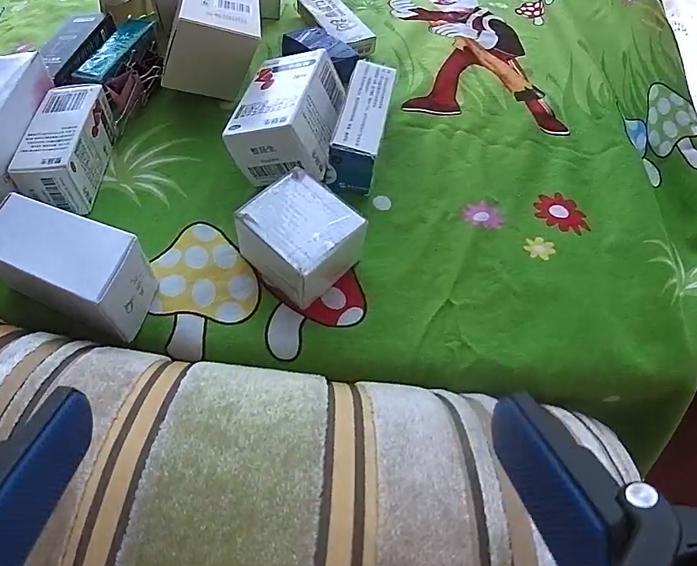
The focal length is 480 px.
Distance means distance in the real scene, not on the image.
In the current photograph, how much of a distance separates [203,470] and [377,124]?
0.600ft

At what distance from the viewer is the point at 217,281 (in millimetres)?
224

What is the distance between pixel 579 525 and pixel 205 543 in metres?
0.091

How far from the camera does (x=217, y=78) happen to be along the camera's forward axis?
0.863ft

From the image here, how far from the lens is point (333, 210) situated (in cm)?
20.8

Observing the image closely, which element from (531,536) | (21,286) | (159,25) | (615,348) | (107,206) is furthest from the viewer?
(159,25)

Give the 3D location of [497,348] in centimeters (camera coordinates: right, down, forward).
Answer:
(7.1, 3.1, 21.7)

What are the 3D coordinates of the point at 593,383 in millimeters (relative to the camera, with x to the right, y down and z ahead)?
(125, 52, 217)

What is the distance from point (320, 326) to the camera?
0.217 meters

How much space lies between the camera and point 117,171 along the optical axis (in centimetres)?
25.3

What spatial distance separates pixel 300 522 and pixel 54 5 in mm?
506

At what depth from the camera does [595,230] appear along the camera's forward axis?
0.254 metres

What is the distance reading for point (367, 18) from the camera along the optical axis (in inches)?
13.64

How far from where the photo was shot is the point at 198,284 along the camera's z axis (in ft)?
0.727

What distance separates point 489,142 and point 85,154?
24.0cm

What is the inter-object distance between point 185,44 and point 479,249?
0.200 meters

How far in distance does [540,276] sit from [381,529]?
16.3 centimetres

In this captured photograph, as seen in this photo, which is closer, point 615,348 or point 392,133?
point 615,348

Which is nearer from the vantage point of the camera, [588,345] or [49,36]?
[588,345]

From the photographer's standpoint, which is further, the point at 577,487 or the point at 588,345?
the point at 588,345

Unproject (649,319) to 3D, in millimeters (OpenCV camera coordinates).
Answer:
(168, 23, 226)

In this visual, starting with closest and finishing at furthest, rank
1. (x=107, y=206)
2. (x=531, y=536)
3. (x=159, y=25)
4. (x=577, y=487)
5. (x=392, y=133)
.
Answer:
1. (x=577, y=487)
2. (x=531, y=536)
3. (x=107, y=206)
4. (x=392, y=133)
5. (x=159, y=25)

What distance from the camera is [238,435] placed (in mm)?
140
